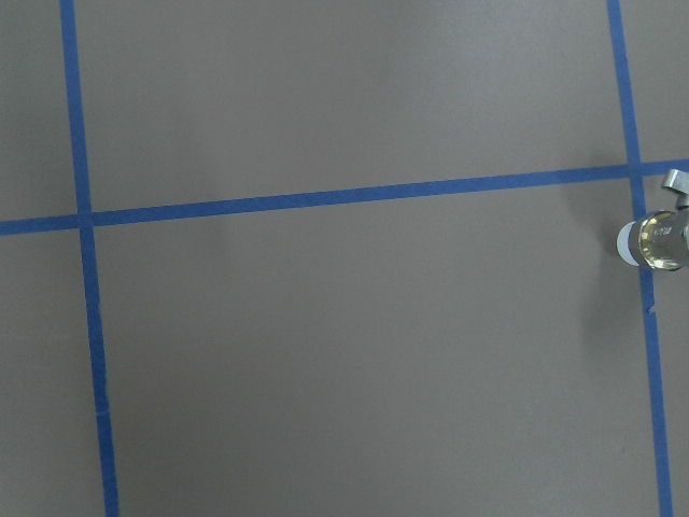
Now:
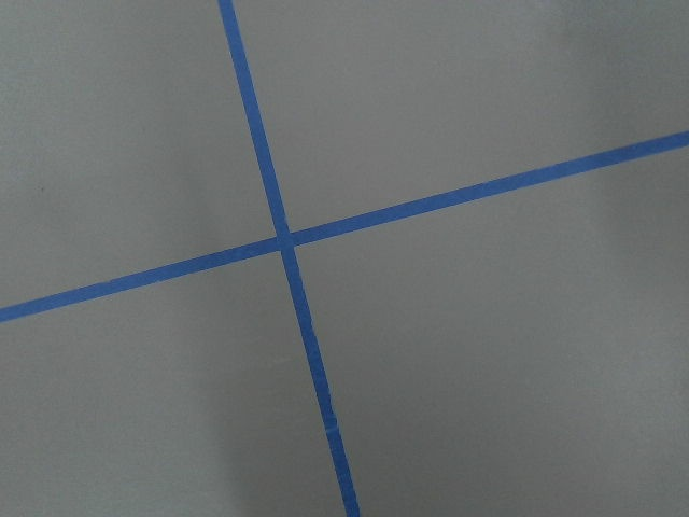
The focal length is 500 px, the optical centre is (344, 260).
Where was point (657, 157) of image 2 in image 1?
[449, 199]
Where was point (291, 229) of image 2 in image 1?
[93, 209]
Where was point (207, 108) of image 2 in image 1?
[28, 76]
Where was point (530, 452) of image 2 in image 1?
[291, 459]
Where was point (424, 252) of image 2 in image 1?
[220, 252]
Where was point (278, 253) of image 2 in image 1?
[77, 230]
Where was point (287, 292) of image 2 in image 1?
[79, 271]
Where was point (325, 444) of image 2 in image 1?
[93, 426]
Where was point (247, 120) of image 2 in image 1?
[66, 94]
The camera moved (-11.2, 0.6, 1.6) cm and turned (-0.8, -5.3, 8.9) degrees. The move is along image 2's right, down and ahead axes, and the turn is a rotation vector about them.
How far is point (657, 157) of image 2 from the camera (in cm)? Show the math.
In image 1: (449, 199)
Lens distortion: small
With the camera's turn undone = (449, 199) rotated by (0.8, 5.3, -8.9) degrees = (487, 171)
Shift in x = 487 − 657 = -170 px
Pixels from centre = 487 − 344 = 143 px
Depth = (focal length × move right − pixels from centre × move ahead) ÷ shift = (500 × (-11.2) − 143 × 1.6) ÷ (-170) = (-5600 − 228.8) ÷ (-170) = -5828.8 ÷ (-170) = 34.3 cm
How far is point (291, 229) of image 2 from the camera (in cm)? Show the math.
In image 1: (93, 209)
Lens distortion: small
With the camera's turn undone = (93, 209) rotated by (0.8, 5.3, -8.9) degrees = (143, 239)
Shift in x = 143 − 291 = -148 px
Pixels from centre = 143 − 344 = -201 px
Depth = (focal length × move right − pixels from centre × move ahead) ÷ shift = (500 × (-11.2) − (-201) × 1.6) ÷ (-148) = (-5600 − (-321.6)) ÷ (-148) = -5278.4 ÷ (-148) = 35.7 cm
